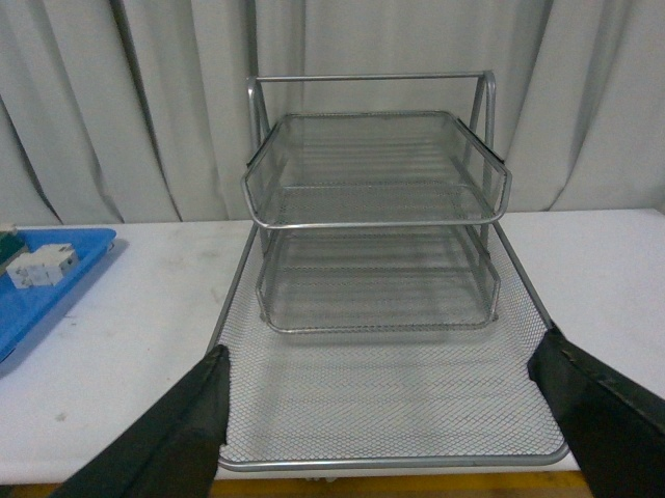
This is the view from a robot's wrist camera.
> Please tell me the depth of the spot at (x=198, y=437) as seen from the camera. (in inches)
3.2 in
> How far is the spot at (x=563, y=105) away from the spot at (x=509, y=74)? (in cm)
9.8 cm
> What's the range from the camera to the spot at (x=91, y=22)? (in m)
0.552 m
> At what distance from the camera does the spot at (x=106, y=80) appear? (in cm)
59.1 cm
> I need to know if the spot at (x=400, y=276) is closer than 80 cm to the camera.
yes
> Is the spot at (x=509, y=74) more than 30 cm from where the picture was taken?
yes
